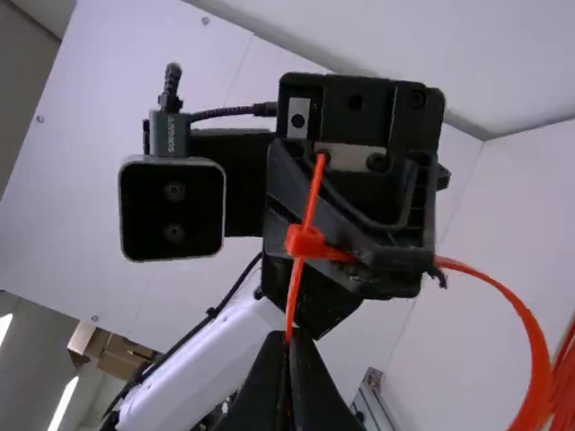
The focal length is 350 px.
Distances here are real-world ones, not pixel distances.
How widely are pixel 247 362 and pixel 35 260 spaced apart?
30.49 inches

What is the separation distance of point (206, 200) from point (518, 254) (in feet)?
2.053

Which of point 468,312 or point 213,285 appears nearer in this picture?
point 468,312

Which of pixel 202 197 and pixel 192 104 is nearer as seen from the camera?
pixel 202 197

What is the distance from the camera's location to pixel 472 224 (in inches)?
30.00

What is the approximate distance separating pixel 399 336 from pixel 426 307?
0.369ft

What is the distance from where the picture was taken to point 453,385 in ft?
2.025

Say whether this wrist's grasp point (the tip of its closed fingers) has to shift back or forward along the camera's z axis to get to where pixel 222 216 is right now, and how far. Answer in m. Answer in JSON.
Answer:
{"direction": "forward", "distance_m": 0.055}

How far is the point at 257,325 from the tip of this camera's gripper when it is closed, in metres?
0.172

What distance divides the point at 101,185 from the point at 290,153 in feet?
2.641

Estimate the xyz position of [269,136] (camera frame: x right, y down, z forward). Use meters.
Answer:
(-0.009, -0.039, 0.166)

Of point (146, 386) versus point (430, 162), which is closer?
point (430, 162)

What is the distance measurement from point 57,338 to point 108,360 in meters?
0.507

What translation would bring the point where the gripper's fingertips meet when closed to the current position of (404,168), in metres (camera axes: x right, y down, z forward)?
(0.042, -0.054, 0.033)

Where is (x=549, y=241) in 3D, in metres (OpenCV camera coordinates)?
(0.410, 0.034, 0.548)

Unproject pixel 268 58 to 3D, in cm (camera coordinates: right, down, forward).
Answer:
(-4.7, -37.1, 80.9)

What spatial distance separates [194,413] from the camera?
0.283 m

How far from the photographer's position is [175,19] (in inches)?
31.13

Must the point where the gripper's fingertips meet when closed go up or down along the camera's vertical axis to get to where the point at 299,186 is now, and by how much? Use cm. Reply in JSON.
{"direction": "up", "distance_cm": 4.5}

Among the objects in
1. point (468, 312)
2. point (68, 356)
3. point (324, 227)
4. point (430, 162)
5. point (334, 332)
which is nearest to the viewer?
point (324, 227)

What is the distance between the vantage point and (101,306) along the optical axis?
0.821 m

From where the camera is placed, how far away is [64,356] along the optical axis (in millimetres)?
3050

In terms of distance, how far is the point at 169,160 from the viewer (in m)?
0.139

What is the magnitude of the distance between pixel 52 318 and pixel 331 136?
316.7 cm

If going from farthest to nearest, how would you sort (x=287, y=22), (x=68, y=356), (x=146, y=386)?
(x=68, y=356), (x=287, y=22), (x=146, y=386)

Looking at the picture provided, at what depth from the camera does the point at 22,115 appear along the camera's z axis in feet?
5.387

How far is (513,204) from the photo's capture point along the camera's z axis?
664mm
